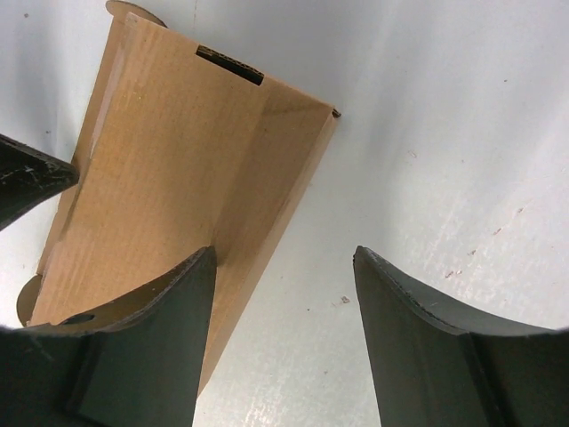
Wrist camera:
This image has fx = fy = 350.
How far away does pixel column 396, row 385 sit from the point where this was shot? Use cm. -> 9.2 centimeters, roughly.
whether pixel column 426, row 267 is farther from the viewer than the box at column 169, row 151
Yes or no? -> Yes.
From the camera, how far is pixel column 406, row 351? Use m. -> Pixel column 406, row 351 sits about 0.084 meters away.
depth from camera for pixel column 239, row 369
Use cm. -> Maybe 22.1 centimeters.
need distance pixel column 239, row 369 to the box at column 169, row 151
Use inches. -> Best guess: 5.7 inches.
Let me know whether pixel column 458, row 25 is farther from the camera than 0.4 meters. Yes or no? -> No.
